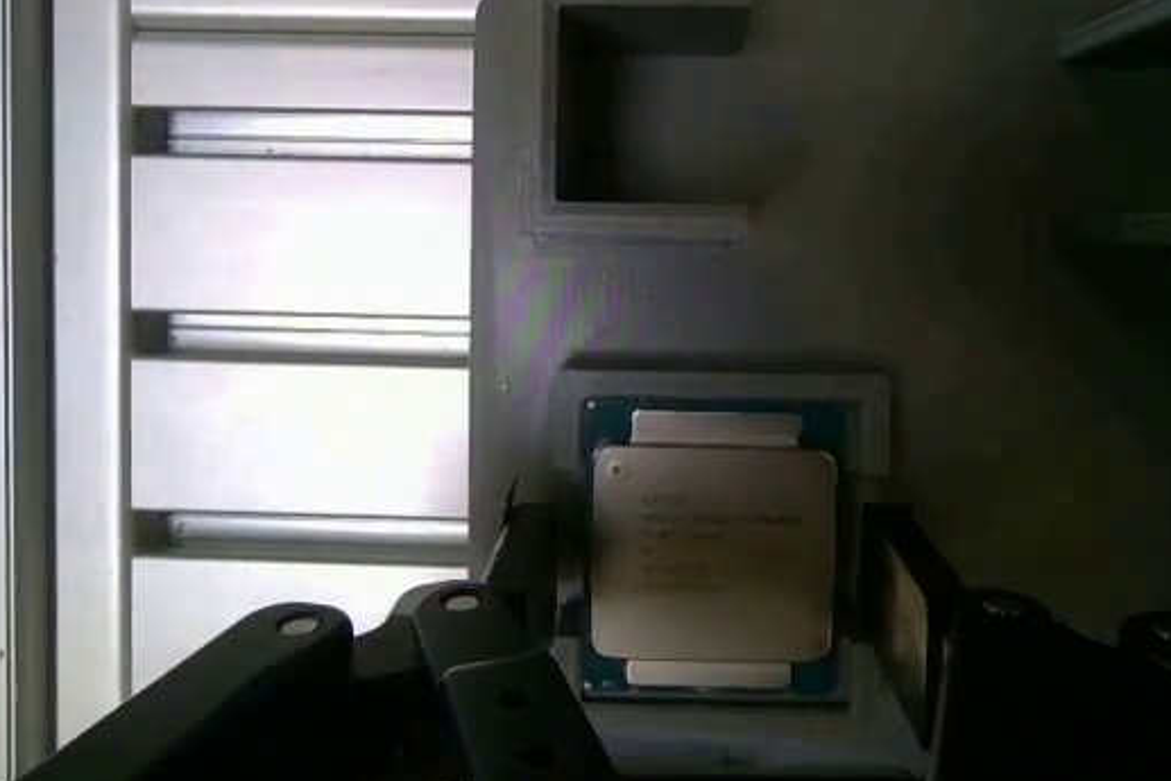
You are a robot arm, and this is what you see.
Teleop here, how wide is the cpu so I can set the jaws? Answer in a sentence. It measures about 4.4 cm.
